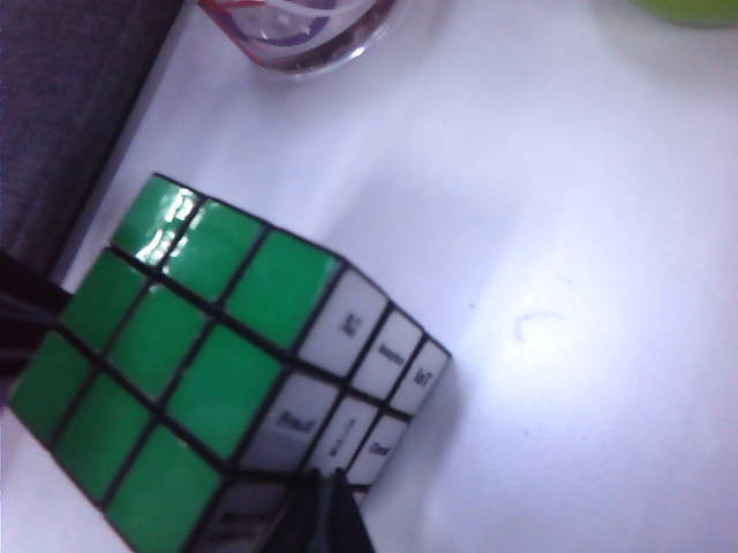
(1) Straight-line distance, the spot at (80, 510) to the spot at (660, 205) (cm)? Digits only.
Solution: 19
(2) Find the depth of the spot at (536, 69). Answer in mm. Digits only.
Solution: 149
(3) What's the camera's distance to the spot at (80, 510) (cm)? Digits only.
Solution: 16
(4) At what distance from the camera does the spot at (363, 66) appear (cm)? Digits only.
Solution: 18
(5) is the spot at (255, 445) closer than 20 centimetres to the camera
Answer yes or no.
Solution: yes
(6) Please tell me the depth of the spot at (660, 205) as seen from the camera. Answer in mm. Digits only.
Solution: 122
